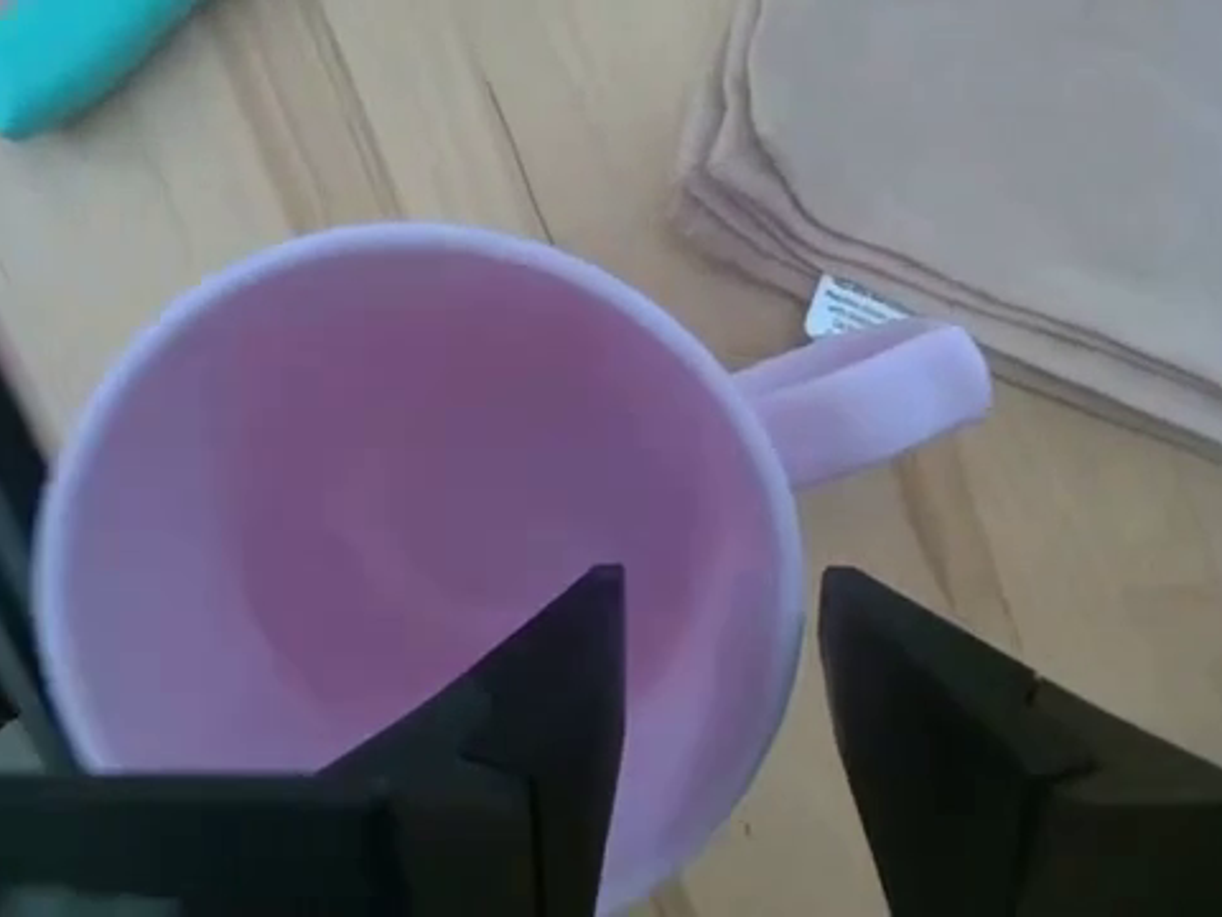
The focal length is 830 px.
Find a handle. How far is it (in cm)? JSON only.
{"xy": [869, 406], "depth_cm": 10.5}
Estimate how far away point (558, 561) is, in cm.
16.3
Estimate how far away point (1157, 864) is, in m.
0.042
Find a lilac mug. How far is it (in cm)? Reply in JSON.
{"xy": [398, 510], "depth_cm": 15.0}
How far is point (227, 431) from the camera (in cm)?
10.9
